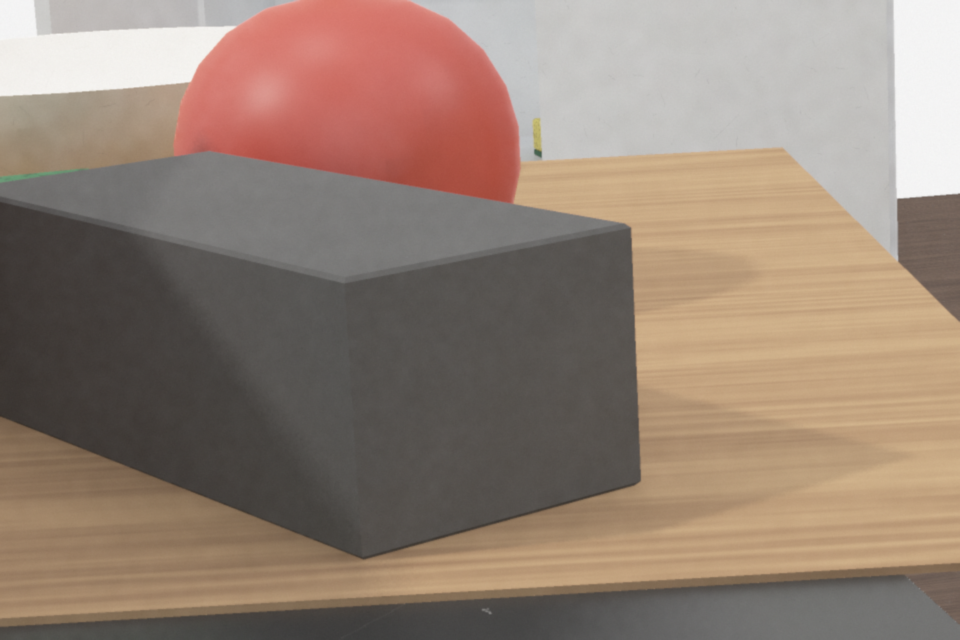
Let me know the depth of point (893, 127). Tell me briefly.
Roughly 231.6 cm.
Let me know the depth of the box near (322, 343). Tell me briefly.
Roughly 39.1 cm.
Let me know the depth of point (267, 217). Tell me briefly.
Roughly 44.1 cm.
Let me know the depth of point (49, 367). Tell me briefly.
Roughly 47.4 cm.
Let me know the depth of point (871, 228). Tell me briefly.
Roughly 232.5 cm.
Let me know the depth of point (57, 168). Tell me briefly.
Roughly 67.7 cm.
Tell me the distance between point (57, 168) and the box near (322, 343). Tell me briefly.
About 30.4 cm, straight-line.
